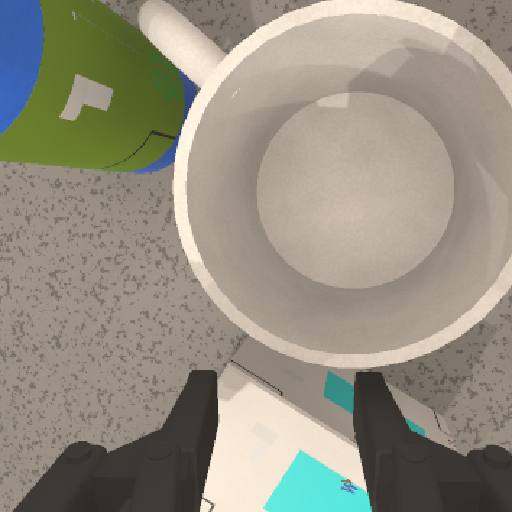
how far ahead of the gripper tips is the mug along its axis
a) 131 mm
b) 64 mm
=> b
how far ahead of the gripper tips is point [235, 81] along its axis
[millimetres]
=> 7 mm
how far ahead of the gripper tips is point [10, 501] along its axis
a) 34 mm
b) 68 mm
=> b
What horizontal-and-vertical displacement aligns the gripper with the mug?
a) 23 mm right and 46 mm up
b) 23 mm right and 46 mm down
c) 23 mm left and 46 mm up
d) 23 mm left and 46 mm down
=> a
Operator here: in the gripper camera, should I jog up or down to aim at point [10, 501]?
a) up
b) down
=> b
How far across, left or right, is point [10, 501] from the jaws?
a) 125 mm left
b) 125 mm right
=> a
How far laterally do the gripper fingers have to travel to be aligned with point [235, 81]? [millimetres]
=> 12 mm left
